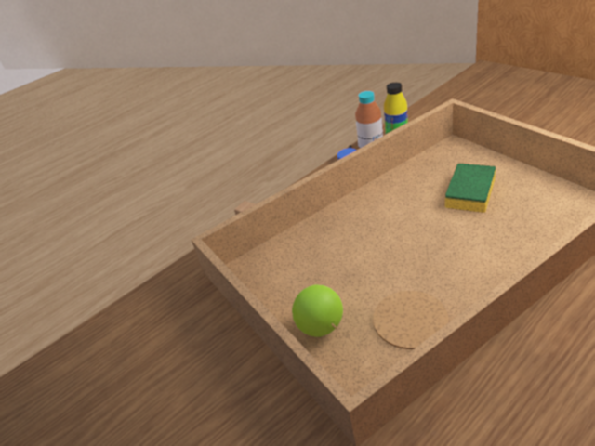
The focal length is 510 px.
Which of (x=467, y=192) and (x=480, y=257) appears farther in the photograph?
(x=467, y=192)

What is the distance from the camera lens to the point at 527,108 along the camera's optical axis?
3.638ft

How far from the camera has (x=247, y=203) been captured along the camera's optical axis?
0.955m

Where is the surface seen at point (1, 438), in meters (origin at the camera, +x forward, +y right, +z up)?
(0.680, -0.392, -0.285)

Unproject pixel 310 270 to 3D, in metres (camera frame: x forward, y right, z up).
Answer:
(0.824, 0.022, -0.077)

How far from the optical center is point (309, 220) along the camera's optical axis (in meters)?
0.927

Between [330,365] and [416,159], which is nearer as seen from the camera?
[330,365]

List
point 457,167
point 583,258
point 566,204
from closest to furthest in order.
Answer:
1. point 583,258
2. point 566,204
3. point 457,167

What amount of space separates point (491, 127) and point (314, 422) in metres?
0.652

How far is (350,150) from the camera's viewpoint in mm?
1055

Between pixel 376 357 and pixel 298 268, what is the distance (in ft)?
0.700

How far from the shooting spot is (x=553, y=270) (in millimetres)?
692

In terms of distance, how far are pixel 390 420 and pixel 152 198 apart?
91.74 inches

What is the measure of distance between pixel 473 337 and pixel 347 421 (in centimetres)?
19.5

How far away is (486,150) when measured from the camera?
3.293ft

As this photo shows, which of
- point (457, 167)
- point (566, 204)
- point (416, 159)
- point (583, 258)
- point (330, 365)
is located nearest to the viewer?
point (330, 365)

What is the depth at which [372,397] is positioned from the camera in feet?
1.826

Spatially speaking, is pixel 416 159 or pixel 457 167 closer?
pixel 457 167

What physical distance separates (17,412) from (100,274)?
1670mm

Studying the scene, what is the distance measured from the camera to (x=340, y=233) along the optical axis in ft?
2.900

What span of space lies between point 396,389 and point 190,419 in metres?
0.266

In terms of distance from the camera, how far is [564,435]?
560mm

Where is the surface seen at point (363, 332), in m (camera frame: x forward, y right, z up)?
(0.711, 0.091, -0.151)
